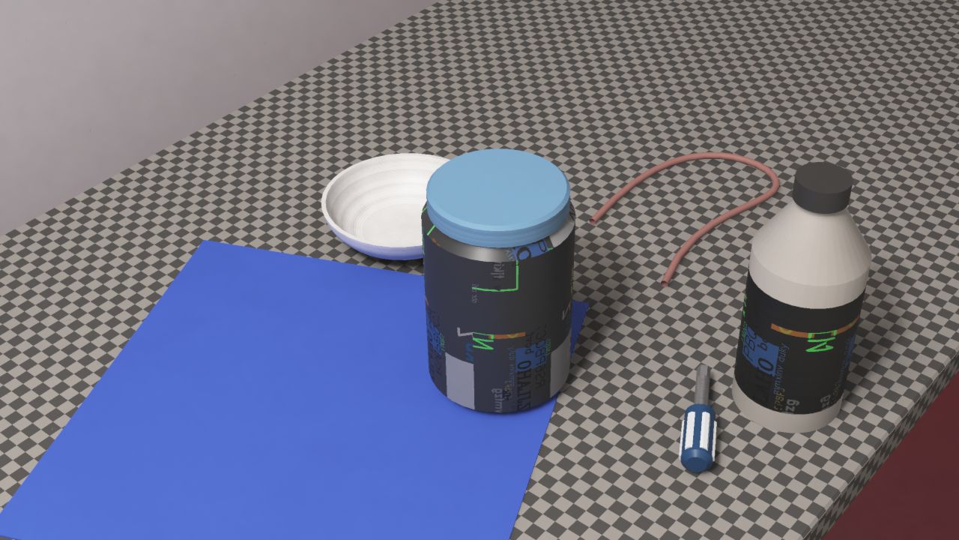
What's the z-distance of the bowl at (381, 204) from the camera? (Unit: cm) 95.3 centimetres
The point at (419, 289) is less than 60 centimetres from camera, true? No
Determine whether the bottle at (802, 306) is positioned at a distance of less than 31 centimetres from the camera. No
Camera-to-jar at (498, 279) range? (Unit: cm) 71.9 centimetres
